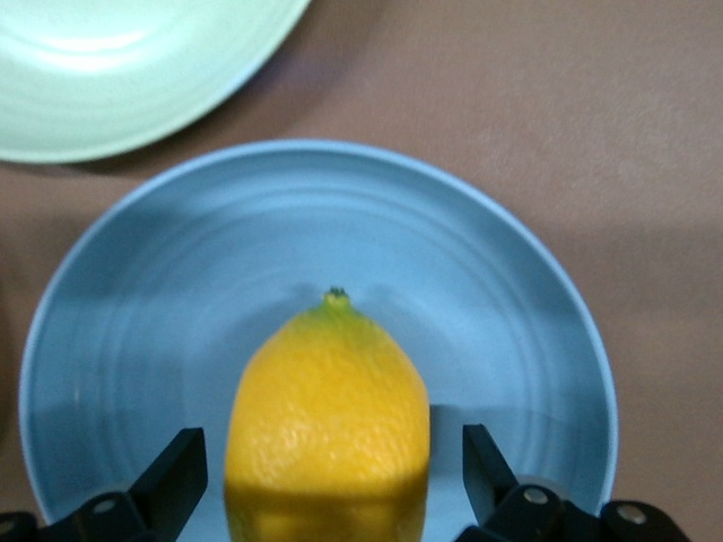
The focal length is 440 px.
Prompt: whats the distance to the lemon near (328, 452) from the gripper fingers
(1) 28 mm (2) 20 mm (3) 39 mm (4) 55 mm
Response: 4

